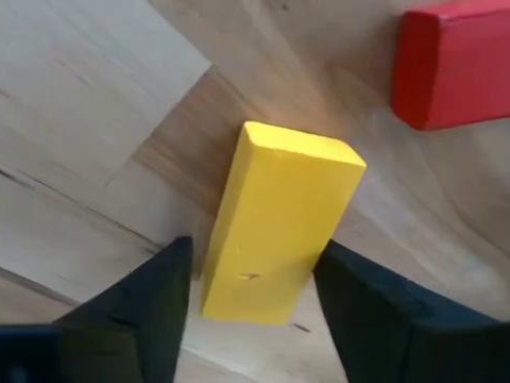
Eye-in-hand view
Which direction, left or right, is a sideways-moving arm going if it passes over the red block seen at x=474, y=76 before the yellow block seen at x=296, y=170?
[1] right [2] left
2
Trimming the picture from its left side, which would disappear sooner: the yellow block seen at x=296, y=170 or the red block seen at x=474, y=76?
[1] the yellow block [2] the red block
1
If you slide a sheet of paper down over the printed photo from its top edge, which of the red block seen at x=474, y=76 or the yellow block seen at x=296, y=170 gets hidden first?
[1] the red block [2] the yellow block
1
